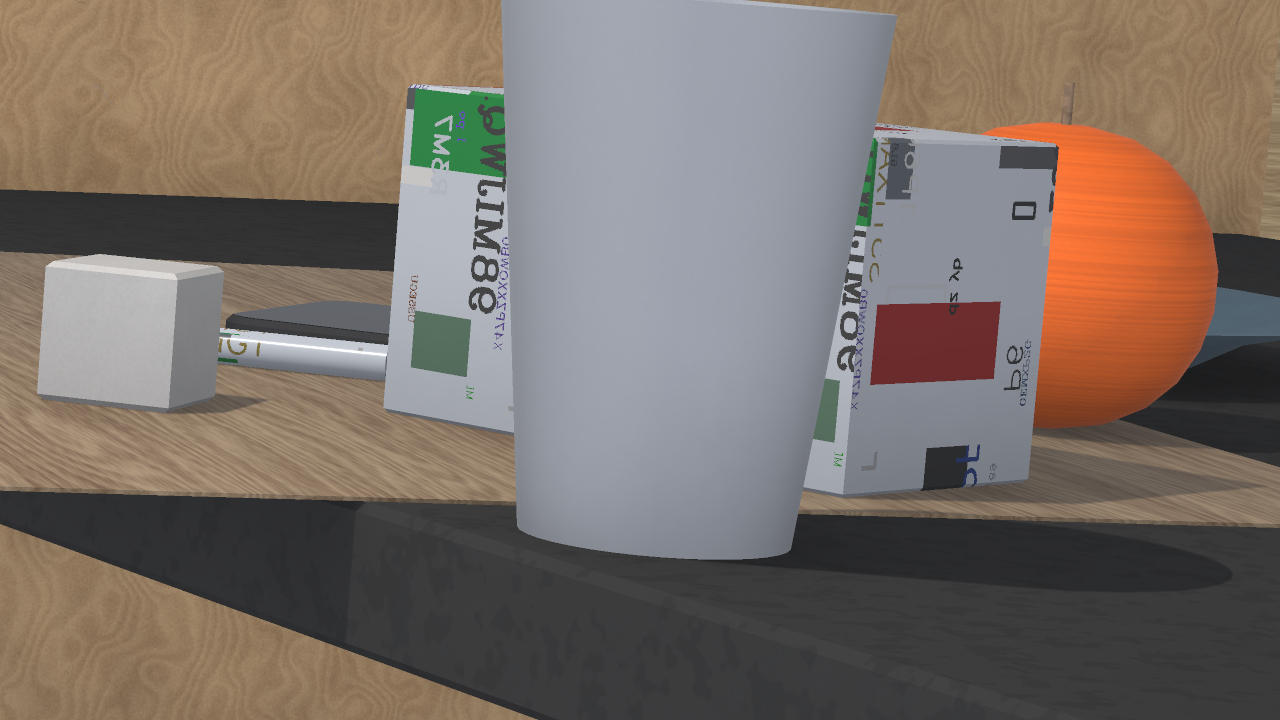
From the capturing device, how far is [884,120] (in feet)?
5.677

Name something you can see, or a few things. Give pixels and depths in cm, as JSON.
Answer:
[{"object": "block", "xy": [130, 332], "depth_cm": 86.8}]

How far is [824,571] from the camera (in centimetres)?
72.7

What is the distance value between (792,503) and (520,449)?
0.166 feet

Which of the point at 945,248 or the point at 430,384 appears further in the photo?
the point at 430,384

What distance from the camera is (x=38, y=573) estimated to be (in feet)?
5.003

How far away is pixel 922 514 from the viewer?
810 mm

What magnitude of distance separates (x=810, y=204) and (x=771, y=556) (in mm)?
66

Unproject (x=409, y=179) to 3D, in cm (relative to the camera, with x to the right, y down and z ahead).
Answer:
(-5.1, -4.0, 89.7)

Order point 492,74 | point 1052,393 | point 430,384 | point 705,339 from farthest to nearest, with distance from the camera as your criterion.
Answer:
point 492,74 → point 1052,393 → point 430,384 → point 705,339

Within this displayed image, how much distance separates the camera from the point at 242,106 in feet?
5.083

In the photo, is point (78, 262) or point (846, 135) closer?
point (846, 135)

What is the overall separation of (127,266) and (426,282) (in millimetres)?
67

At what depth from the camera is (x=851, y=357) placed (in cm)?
82.0

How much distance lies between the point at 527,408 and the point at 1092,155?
25.9 cm

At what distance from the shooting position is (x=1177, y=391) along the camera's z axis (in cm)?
110.6

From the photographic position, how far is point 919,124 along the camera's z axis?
174.2 centimetres

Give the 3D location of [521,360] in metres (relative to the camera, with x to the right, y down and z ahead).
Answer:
(-0.022, 0.000, 0.739)
